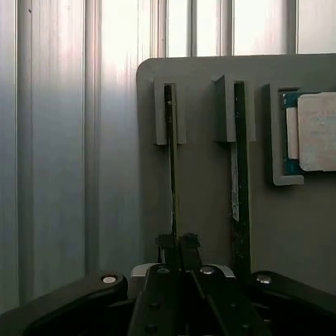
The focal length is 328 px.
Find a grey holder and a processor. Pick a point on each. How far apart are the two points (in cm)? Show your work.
Grey holder: pixel (207, 203), depth ≈ 18.9 cm
Processor: pixel (330, 130), depth ≈ 17.9 cm
Difference in the image plane ≈ 7.8 cm
Depth difference = 18.9 - 17.9 = 1.0 cm
Total distance = √(difference in the image plane² + depth difference²) = √(7.8² + 1.0²) = 7.9 cm
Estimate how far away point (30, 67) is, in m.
0.193
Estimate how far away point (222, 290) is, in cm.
9.3
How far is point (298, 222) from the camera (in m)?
0.192
